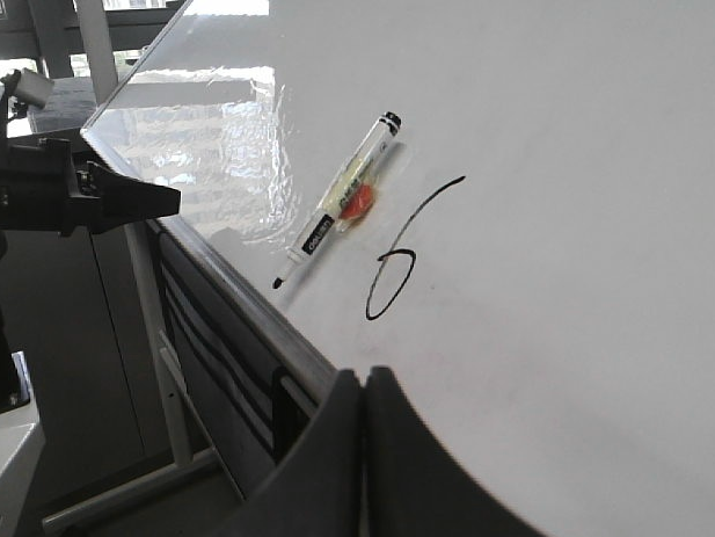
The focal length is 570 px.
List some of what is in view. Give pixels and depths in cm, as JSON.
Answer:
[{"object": "metal stand", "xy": [163, 385], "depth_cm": 124.4}]

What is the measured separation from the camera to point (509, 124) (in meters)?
0.340

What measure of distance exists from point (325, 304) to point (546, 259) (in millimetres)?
143

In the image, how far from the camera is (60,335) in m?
1.108

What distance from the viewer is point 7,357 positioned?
1.526ft

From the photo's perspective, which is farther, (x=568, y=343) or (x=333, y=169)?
(x=333, y=169)

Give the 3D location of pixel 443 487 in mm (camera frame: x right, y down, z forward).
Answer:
(11, 27, 72)

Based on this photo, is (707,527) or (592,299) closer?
(707,527)

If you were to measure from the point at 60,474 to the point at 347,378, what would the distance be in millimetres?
1338

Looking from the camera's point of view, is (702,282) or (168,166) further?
(168,166)

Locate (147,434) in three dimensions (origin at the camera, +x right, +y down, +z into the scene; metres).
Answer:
(-0.474, 0.374, 1.306)

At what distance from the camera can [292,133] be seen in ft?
1.657

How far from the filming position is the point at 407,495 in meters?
0.070

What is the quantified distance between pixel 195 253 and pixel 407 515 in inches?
17.85

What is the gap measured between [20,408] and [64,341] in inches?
27.91

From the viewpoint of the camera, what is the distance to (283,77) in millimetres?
577

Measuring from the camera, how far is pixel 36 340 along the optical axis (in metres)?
1.087

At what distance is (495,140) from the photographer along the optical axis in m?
0.341
